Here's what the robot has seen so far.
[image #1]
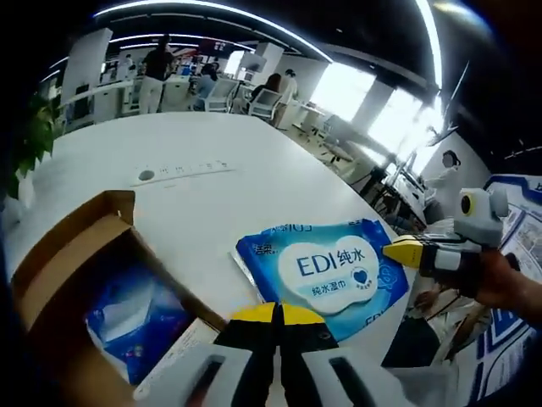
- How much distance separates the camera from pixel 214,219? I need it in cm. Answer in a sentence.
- Pixel 214,219 sits 32.0 centimeters from the camera.
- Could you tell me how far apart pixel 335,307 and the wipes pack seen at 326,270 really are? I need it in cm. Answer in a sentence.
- The wipes pack seen at 326,270 lies at a distance from pixel 335,307 of about 3.4 centimeters.
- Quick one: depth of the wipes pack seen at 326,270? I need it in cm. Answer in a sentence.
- The wipes pack seen at 326,270 appears at a camera distance of 14.7 centimeters.
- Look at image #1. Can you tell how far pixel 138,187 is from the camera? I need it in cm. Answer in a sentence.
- The range from the camera to pixel 138,187 is 29.1 centimeters.
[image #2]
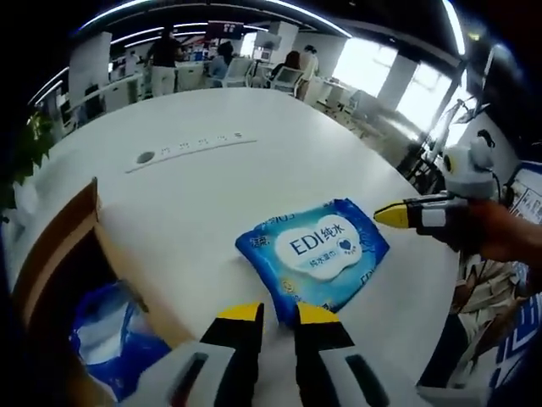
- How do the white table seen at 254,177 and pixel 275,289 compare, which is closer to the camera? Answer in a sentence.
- Of the white table seen at 254,177 and pixel 275,289, the lower depth value goes to pixel 275,289.
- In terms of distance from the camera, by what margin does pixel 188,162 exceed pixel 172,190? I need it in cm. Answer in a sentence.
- Along the optical axis, pixel 188,162 lies beyond pixel 172,190 by 4.6 centimeters.
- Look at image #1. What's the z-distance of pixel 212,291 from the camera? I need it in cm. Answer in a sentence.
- The depth of pixel 212,291 is 22.7 centimeters.
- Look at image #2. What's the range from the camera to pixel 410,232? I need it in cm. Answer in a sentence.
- Pixel 410,232 has a depth from the camera of 31.9 centimeters.
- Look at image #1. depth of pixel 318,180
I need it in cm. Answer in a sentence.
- Along the camera's viewing axis, pixel 318,180 is 61.3 centimeters out.
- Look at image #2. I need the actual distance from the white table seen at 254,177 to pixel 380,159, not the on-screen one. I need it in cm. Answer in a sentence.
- The distance from the white table seen at 254,177 to pixel 380,159 is 46.9 centimeters.
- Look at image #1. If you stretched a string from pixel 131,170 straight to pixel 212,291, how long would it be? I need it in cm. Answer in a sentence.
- Pixel 131,170 and pixel 212,291 sit about 35.6 centimeters from each other.
